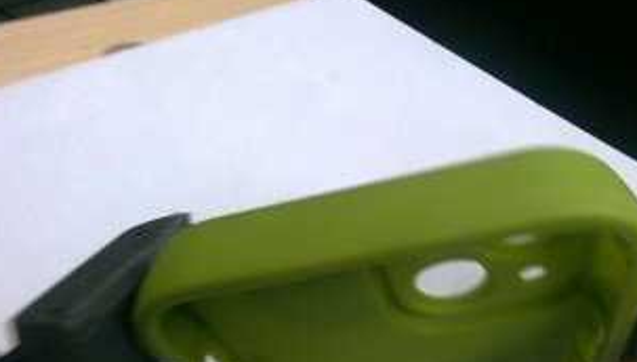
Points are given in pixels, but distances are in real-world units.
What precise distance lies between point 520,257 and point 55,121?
290 mm

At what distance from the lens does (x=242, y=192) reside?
0.28m

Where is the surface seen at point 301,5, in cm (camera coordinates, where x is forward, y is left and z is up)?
(46.5, 1.5, 17.4)

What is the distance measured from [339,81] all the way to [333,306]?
32.5 centimetres

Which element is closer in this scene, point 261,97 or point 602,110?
point 261,97

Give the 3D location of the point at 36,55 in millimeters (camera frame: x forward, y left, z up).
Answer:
(361, 206, 92)

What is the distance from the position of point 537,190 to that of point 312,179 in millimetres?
240

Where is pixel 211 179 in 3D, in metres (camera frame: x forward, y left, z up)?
(0.279, 0.063, 0.000)

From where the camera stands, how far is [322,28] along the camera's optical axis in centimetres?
44.0

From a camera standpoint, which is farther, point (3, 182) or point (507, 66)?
point (507, 66)

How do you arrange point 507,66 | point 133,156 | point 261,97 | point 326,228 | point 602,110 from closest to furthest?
1. point 326,228
2. point 133,156
3. point 261,97
4. point 602,110
5. point 507,66

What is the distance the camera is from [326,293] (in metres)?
0.07

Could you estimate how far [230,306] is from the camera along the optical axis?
7.6 cm

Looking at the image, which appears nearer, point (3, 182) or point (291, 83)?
point (3, 182)

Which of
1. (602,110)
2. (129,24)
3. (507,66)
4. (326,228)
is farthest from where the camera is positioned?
(507,66)

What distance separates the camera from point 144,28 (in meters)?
0.42

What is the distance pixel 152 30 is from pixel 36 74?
0.347 ft

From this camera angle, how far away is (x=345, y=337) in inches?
3.22

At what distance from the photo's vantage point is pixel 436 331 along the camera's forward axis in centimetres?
8.1

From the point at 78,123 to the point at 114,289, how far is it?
0.838ft

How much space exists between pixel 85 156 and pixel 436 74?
0.991 feet

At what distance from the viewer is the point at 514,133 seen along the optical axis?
0.39m

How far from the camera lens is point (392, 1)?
118.6 centimetres
